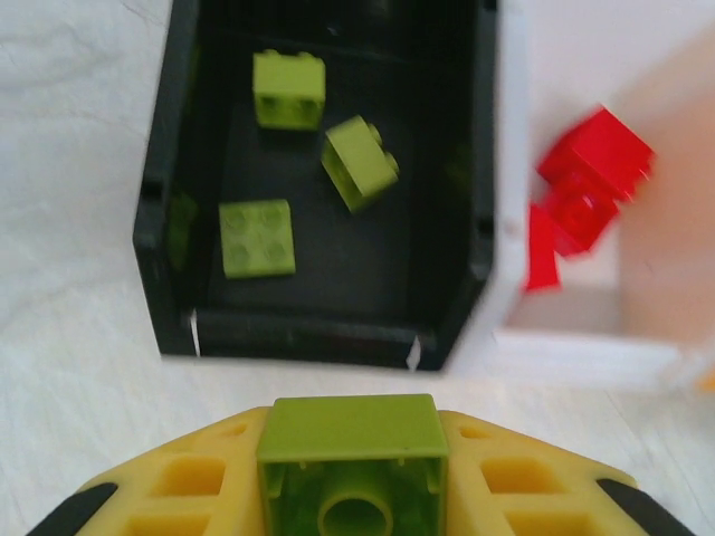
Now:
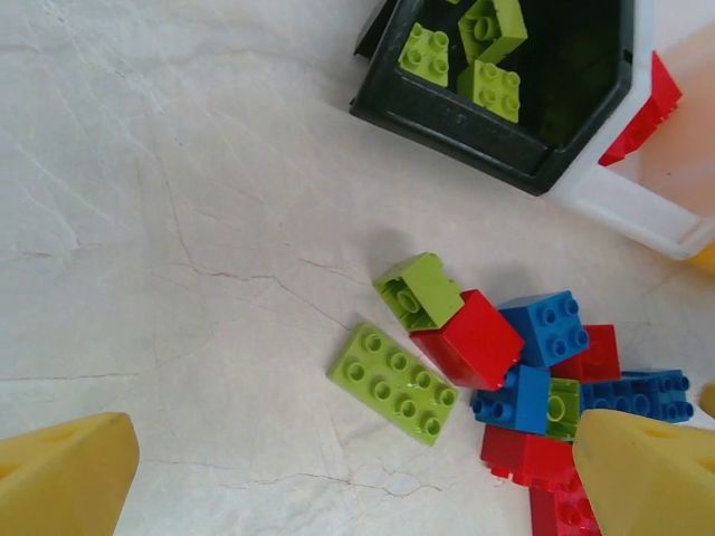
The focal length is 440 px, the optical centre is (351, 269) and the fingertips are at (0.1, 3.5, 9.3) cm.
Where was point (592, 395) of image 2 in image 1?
out of view
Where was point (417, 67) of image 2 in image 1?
[248, 260]
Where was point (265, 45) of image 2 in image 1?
[87, 272]
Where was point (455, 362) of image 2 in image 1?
out of view
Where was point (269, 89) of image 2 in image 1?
[100, 324]
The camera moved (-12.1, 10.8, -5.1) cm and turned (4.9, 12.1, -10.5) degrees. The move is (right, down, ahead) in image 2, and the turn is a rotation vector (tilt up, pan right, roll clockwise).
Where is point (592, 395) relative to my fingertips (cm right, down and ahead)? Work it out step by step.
Same point in image 1: out of view, so can't triangulate
Depth ~ 24.2 cm
Right of the camera ~ 13.4 cm
Down from the camera ~ 7.0 cm
From the fingertips = (right, down, depth) - fingertips = (13.4, 7.0, 24.2) - (0.1, 3.5, 9.3) = (13.3, 3.5, 14.9) cm
Between the fingers? no
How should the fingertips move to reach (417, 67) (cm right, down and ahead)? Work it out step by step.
Same point in image 1: (248, 260)
Lens distortion: small
Without the rotation = (248, 260) rotated by (-4.9, -12.1, 10.5) degrees = (144, 269)
Shift in x = 144 - 417 = -273 px
Pixels from centre = 144 - 351 = -207 px
Depth = (focal length * move right - pixels from centre * move ahead) / shift = (440 * (-12.1) - (-207) * (-5.1)) / (-273) = (-5324 - 1055.7) / (-273) = -6379.7 / (-273) = 23.4 cm
Right of the camera = (x - centre x) * depth / focal length = (417 - 351) * 23.4 / 440 = 3.5 cm
Down from the camera = (y - centre y) * depth / focal length = (67 - 269) * 23.4 / 440 = -10.7 cm
From the fingertips = (right, down, depth) - fingertips = (3.5, -10.7, 23.4) - (0.1, 3.5, 9.3) = (3.4, -14.2, 14.1) cm
Between the fingers? no
